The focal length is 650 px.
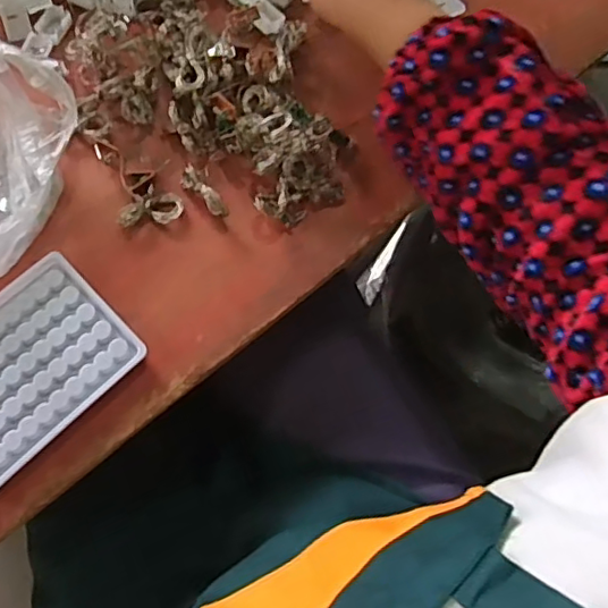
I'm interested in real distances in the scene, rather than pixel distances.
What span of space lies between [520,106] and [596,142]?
0.140ft

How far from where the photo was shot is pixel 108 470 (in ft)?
1.50

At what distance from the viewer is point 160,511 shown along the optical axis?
0.46 metres

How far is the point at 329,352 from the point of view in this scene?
1.615ft

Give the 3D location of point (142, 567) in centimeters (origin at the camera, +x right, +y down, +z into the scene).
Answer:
(-11.2, 18.0, 44.2)

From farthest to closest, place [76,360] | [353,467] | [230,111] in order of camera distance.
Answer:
[353,467] > [230,111] > [76,360]

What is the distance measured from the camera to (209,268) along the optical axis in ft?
1.41

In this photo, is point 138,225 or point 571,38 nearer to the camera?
point 138,225

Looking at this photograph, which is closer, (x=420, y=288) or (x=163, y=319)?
(x=163, y=319)

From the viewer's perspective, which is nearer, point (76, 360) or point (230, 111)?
point (76, 360)

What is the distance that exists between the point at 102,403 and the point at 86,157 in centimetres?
17.6

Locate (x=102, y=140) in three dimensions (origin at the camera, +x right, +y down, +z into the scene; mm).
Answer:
(-141, -115, 433)

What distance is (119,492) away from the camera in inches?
17.89

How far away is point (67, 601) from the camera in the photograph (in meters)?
0.45

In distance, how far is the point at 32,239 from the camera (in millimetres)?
419

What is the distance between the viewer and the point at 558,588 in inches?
9.81

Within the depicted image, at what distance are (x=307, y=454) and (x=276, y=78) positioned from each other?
0.28 m

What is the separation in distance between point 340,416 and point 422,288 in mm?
325

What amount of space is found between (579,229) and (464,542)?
162 millimetres

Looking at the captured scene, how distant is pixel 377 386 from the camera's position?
493 millimetres

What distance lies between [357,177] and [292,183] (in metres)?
0.05

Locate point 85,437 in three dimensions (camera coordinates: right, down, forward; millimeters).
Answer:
(-134, 81, 385)

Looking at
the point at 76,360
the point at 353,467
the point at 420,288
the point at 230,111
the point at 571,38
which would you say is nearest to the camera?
the point at 76,360
